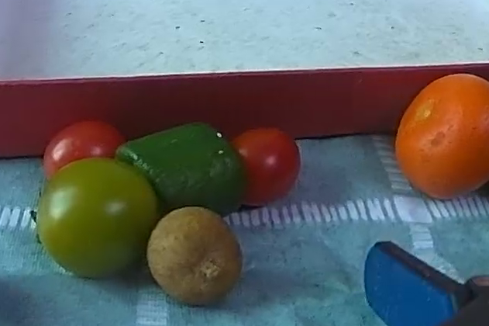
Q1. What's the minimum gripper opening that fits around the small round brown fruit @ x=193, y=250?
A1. ~26 millimeters.

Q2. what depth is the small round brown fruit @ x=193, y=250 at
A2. ~144 millimeters.

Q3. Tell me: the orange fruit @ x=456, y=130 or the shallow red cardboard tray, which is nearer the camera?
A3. The orange fruit.

